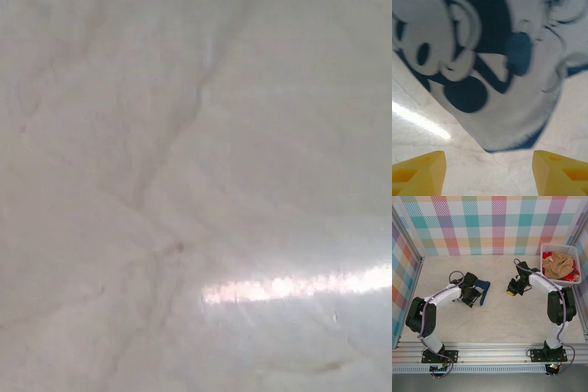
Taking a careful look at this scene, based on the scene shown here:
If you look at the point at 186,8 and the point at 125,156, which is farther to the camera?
the point at 125,156

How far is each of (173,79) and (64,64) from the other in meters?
0.031

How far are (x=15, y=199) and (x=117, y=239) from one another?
0.123 ft

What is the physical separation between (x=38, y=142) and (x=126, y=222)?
3.5cm

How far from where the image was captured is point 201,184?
6.16 inches

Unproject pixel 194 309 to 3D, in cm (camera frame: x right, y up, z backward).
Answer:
(-0.1, -3.5, -17.8)

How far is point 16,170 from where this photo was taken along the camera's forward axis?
0.178 m

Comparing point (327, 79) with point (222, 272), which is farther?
point (222, 272)

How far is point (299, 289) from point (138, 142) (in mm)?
58

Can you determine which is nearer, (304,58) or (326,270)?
(304,58)

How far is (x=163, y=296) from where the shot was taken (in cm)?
18.0

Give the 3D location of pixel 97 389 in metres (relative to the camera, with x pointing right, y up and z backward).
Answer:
(-0.037, -0.074, -0.214)

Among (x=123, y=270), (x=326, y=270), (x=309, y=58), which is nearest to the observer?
(x=309, y=58)

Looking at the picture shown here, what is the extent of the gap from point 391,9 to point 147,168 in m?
0.068

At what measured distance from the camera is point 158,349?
0.191m

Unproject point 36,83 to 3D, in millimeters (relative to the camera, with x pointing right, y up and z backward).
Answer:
(-44, 32, -160)

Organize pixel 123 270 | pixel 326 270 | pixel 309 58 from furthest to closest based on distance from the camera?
1. pixel 123 270
2. pixel 326 270
3. pixel 309 58

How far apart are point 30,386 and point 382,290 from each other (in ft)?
0.487

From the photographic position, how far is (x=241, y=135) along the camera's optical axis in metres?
0.147

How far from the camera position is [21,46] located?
0.513ft

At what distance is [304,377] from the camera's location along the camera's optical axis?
0.175m

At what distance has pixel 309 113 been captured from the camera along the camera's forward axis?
139 millimetres

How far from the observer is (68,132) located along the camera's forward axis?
16.4 centimetres
